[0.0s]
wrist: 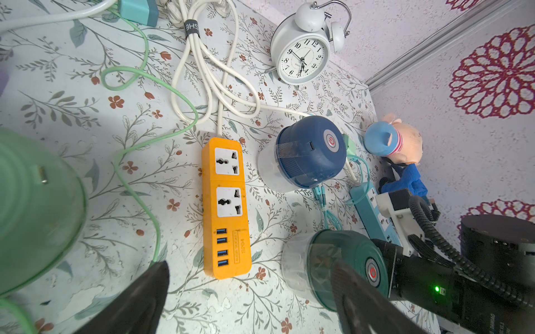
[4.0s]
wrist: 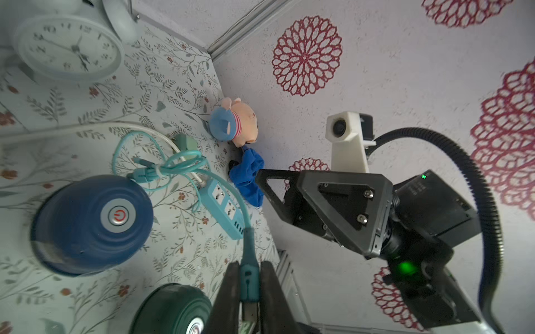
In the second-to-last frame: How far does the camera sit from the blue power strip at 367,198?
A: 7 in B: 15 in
B: 15 in
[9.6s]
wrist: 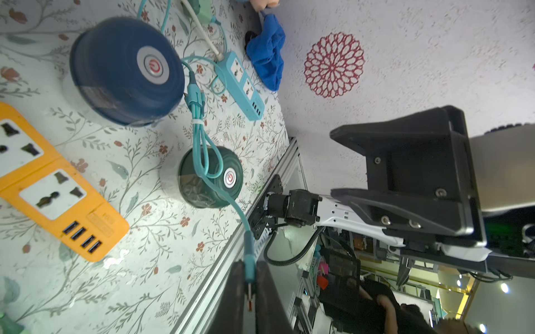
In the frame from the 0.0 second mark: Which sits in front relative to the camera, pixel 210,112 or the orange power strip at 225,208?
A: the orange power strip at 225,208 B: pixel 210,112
A: the orange power strip at 225,208
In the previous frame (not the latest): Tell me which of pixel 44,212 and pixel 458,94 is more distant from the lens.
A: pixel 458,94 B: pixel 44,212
A: pixel 458,94
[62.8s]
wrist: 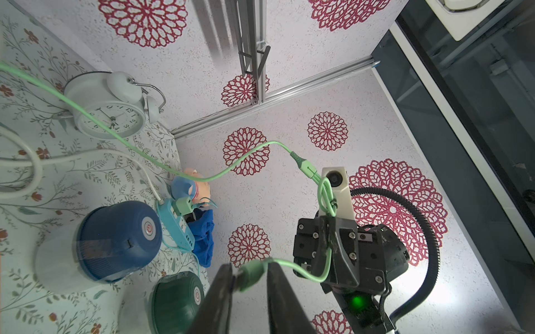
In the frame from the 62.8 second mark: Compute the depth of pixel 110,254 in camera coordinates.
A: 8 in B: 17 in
A: 8 in
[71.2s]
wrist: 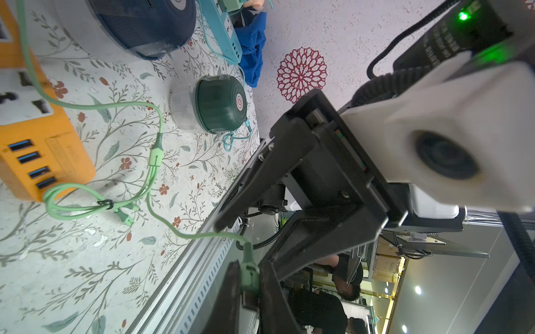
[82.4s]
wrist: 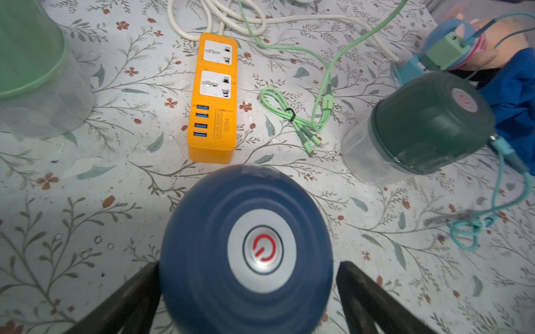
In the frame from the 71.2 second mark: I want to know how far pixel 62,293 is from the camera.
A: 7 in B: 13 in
A: 7 in
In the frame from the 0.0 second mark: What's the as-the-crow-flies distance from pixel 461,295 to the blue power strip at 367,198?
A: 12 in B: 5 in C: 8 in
C: 8 in
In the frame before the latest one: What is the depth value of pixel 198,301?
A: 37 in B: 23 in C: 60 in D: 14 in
D: 14 in
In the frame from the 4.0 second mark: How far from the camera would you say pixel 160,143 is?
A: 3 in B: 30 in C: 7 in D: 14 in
D: 14 in
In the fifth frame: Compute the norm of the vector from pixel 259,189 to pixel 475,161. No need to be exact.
4 in
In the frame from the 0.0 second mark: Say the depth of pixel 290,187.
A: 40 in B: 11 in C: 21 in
B: 11 in
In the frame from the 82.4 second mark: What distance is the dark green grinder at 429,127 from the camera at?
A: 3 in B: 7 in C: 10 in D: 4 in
B: 7 in
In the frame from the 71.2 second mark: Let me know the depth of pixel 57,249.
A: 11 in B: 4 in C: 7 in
C: 7 in
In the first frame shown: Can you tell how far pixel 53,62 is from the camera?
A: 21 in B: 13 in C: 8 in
C: 8 in
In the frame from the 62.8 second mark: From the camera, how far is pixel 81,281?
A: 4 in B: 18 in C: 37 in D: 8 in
D: 8 in
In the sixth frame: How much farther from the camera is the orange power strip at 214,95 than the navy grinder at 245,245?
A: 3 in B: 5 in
B: 5 in
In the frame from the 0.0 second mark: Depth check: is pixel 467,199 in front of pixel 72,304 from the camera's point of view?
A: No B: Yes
A: No
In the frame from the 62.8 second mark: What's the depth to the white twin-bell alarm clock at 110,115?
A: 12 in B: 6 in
A: 12 in
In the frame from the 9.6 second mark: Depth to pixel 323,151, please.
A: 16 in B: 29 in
B: 29 in
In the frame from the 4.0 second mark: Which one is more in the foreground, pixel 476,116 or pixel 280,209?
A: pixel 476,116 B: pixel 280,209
B: pixel 280,209
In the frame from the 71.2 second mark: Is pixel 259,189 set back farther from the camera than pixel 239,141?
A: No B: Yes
A: No
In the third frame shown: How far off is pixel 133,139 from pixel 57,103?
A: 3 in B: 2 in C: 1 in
A: 3 in
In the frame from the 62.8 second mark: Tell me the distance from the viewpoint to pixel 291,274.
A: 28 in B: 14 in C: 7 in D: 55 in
A: 28 in
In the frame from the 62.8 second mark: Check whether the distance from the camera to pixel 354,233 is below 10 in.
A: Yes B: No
A: Yes
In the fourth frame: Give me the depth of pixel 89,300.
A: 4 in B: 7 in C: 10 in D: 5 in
C: 10 in
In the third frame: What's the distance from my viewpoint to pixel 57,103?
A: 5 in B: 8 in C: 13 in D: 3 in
B: 8 in
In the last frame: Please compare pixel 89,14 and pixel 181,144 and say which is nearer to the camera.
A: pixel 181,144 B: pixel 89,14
A: pixel 181,144
